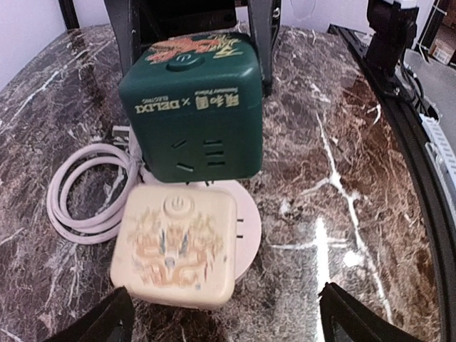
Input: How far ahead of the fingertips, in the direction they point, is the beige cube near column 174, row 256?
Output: 16 millimetres
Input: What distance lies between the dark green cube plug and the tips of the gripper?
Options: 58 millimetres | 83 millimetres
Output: 83 millimetres
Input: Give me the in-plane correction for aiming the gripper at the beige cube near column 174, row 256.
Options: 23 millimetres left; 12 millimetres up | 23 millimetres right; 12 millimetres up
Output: 23 millimetres left; 12 millimetres up
